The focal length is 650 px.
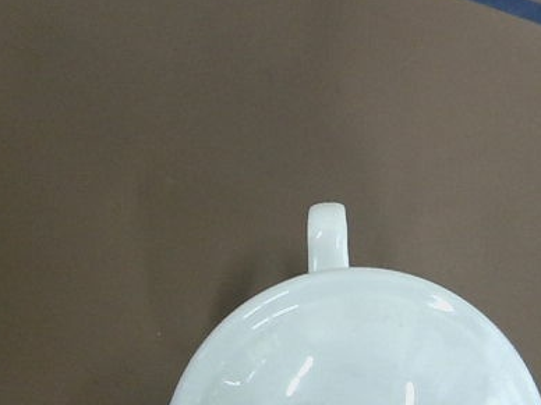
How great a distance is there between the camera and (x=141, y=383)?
31.3 centimetres

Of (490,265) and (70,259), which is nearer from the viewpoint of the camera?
(490,265)

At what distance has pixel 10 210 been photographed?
322 mm

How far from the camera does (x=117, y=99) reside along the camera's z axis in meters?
0.318

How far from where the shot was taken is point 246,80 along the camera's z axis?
31.2 centimetres

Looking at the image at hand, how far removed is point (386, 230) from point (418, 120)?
54 mm

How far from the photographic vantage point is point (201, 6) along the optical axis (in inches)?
12.42

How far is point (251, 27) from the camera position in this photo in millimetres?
313

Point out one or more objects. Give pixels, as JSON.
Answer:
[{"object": "white lid", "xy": [357, 387]}]

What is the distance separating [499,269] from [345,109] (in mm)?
105

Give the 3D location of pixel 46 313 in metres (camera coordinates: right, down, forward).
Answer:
(-0.106, 0.053, 0.319)

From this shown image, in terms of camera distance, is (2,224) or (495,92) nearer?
(495,92)

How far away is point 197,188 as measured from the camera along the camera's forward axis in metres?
0.313

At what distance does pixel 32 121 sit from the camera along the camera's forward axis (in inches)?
12.69

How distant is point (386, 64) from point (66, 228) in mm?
172

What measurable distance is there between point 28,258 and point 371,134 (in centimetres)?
17.4

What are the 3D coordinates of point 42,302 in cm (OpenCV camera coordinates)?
(-10.8, 4.8, 31.9)
